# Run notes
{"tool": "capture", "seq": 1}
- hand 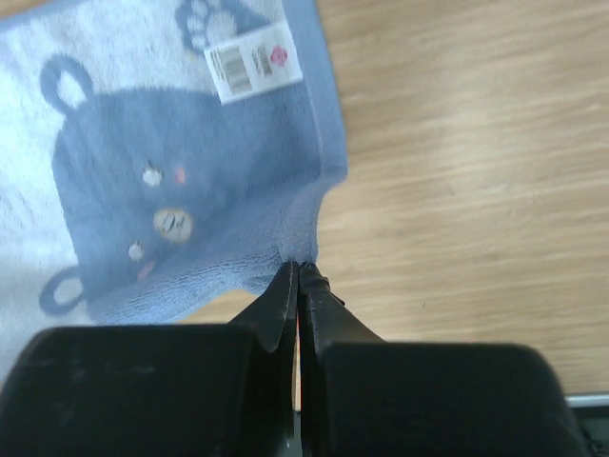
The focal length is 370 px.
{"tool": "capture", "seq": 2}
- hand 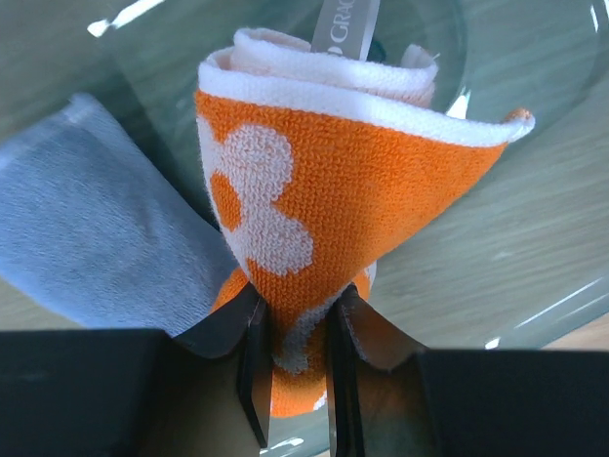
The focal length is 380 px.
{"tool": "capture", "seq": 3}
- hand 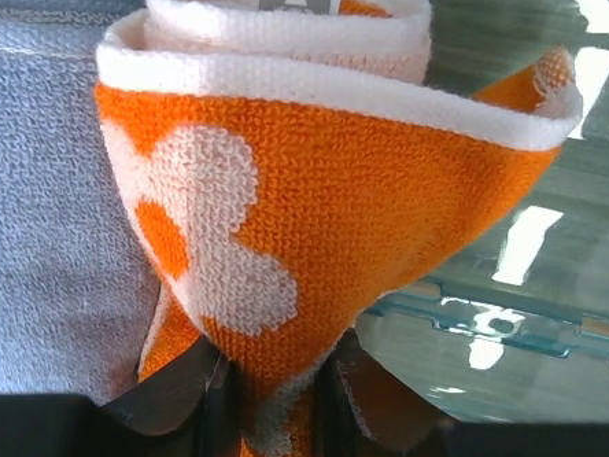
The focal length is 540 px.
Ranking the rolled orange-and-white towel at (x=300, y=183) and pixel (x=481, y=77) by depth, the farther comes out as pixel (x=481, y=77).
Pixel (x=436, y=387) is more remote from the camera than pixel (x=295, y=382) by 8 cm.
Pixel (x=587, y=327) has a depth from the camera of 16 cm.
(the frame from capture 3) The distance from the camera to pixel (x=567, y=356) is 17 cm.
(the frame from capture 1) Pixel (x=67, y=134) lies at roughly 24 cm from the camera.
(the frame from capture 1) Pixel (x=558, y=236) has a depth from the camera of 23 cm.
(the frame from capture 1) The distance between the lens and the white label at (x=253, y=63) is 21 cm.
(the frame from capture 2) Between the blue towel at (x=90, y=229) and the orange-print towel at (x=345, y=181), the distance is 15 cm.
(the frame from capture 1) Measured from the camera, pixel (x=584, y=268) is 23 cm away.
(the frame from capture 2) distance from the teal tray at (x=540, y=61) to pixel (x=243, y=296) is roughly 18 cm
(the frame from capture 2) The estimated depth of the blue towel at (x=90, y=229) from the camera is 18 cm.
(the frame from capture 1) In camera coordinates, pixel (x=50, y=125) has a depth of 24 cm.
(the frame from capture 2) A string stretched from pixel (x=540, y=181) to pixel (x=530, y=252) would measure 4 cm.
